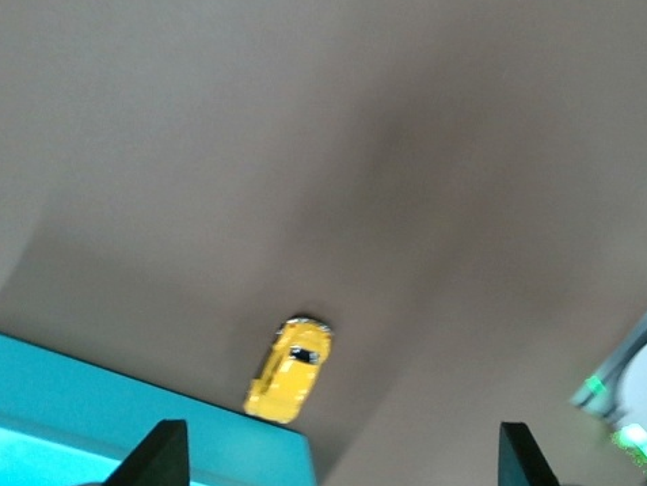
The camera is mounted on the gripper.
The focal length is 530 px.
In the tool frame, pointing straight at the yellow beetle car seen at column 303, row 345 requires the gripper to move down.
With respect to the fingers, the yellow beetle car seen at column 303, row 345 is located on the left.
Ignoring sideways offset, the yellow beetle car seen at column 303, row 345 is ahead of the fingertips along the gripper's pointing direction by 28.3cm.
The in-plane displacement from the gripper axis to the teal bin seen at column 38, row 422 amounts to 23.0cm left and 8.9cm down.
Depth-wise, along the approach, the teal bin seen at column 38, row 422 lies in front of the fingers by 19.5cm.
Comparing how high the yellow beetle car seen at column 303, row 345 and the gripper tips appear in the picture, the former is higher.
